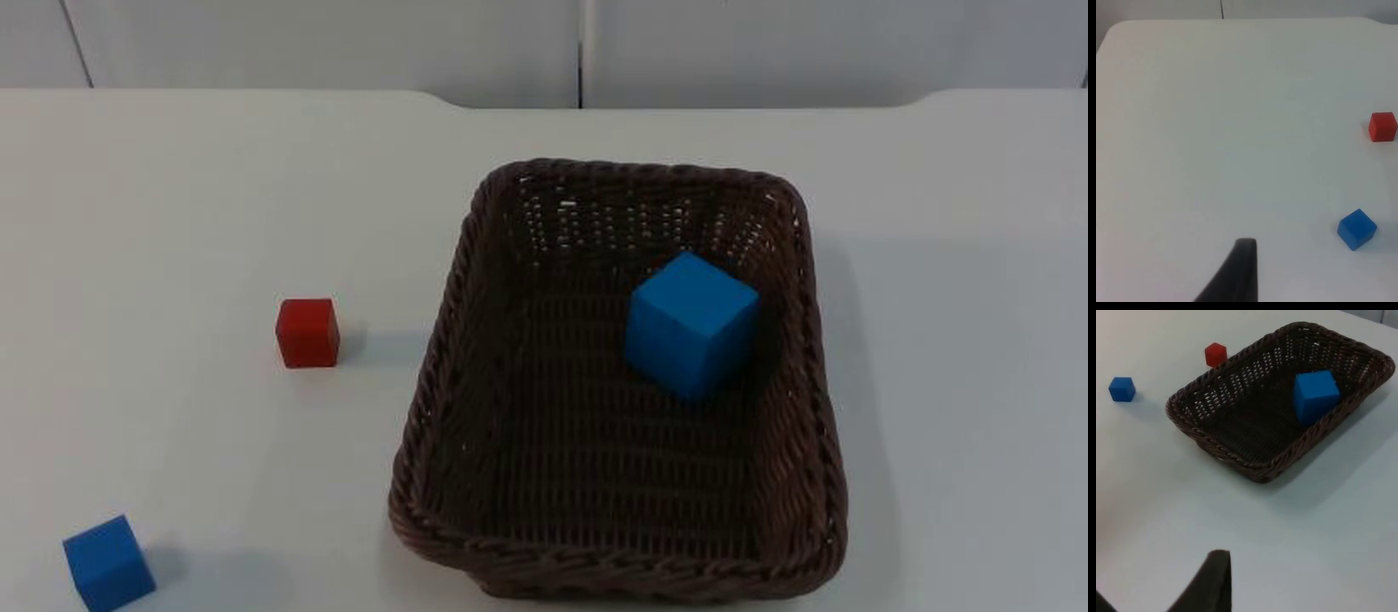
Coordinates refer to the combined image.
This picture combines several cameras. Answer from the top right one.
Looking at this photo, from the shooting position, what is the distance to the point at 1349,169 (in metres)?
0.50

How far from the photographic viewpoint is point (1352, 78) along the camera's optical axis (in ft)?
2.04

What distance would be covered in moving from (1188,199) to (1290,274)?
0.16m

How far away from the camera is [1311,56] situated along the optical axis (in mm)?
668

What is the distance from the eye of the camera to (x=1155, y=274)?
1.380 feet

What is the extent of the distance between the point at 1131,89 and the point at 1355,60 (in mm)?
372

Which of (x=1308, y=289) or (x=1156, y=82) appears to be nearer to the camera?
(x=1308, y=289)

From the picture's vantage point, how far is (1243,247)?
0.10 meters

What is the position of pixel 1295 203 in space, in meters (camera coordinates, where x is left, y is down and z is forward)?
(-0.060, 0.064, 0.469)

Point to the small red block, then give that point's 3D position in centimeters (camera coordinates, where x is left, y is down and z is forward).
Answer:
(1383,125), at (-18.2, -3.3, 50.9)

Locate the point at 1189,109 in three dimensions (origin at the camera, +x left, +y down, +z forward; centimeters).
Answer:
(8.6, -6.3, 59.4)

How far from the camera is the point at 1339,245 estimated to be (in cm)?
42.8

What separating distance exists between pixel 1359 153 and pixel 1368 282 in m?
0.18

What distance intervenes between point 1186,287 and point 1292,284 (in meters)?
0.11

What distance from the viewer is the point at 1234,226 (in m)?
0.45

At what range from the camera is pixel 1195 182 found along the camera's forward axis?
501 mm

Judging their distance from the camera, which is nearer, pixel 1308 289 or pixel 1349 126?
pixel 1308 289

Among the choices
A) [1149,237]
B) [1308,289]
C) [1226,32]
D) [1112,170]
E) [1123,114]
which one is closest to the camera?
[1308,289]
